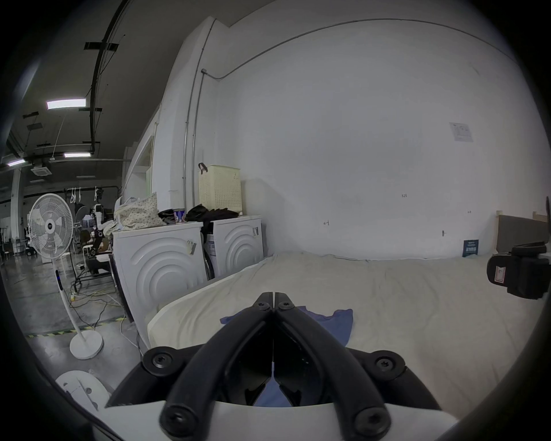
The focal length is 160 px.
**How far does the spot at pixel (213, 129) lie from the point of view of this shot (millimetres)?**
2003 millimetres

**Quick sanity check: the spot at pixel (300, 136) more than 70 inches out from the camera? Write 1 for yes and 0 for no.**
0

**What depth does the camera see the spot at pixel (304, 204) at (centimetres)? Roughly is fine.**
142 centimetres

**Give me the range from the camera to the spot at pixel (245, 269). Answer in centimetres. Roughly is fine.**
101 centimetres

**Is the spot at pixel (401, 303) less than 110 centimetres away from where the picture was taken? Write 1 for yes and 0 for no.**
1

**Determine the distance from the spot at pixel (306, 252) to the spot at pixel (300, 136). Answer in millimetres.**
1039 millimetres

